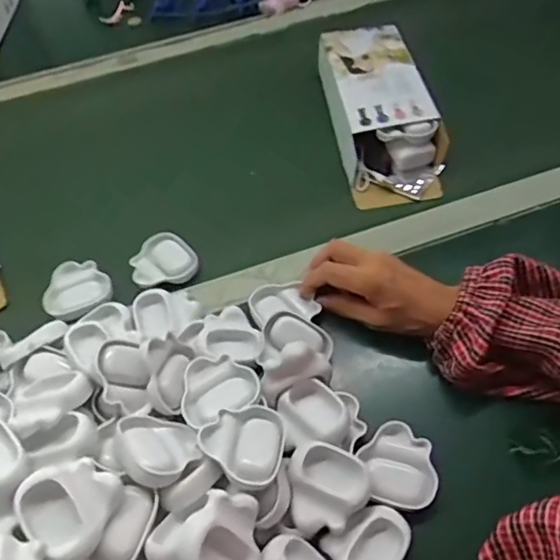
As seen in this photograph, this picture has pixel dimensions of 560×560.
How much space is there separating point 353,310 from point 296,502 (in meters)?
0.17

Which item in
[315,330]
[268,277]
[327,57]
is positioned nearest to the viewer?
[315,330]

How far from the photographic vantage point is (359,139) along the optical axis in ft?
1.96

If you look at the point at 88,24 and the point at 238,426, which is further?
the point at 88,24

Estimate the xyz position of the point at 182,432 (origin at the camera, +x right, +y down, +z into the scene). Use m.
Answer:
(-0.077, 0.119, 0.438)

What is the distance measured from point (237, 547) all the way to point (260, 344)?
17.5 centimetres

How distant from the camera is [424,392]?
0.67m

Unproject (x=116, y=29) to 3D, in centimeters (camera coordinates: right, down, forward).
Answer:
(-26.0, -39.7, 88.6)

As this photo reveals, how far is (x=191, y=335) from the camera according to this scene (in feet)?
1.69

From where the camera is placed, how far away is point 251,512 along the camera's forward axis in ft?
1.27

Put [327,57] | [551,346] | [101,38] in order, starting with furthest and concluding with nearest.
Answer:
[101,38], [327,57], [551,346]

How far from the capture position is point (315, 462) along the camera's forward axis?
429 millimetres

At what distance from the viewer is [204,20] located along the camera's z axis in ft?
2.90

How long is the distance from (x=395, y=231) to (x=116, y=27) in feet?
2.01

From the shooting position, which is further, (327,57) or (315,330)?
(327,57)

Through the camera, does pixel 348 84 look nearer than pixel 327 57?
Yes

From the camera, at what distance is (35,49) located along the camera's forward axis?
38.94 inches

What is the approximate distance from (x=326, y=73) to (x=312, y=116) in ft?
0.22

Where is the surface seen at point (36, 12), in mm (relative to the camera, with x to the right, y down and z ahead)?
(-417, -457, 957)

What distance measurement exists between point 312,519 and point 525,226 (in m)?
0.34

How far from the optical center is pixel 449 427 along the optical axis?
68.5 centimetres

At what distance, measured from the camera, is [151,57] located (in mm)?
815

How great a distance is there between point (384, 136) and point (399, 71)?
3.36 inches
